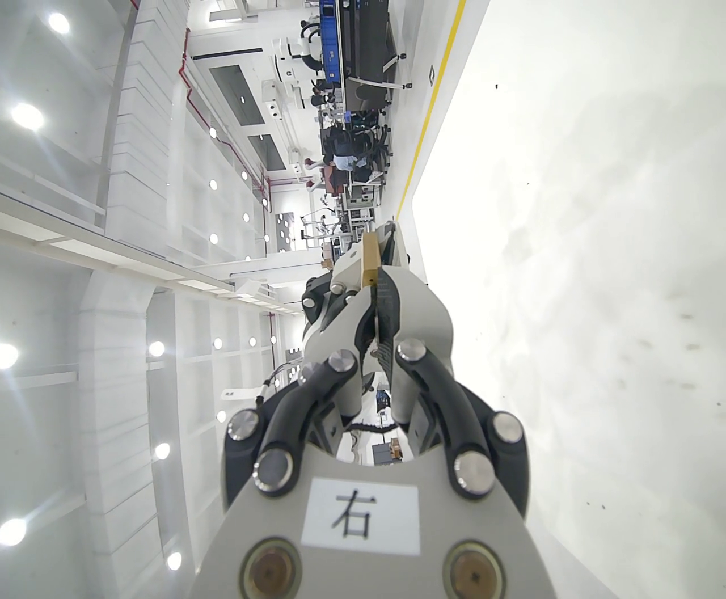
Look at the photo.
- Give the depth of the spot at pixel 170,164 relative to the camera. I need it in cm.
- approx. 345.5cm
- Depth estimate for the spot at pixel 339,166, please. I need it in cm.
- approx. 439.2cm
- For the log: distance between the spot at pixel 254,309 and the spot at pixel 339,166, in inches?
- approx. 134.3in
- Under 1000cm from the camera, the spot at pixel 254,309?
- yes
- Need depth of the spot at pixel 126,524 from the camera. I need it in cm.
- approx. 223.7cm
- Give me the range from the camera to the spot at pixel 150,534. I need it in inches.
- approx. 96.6in
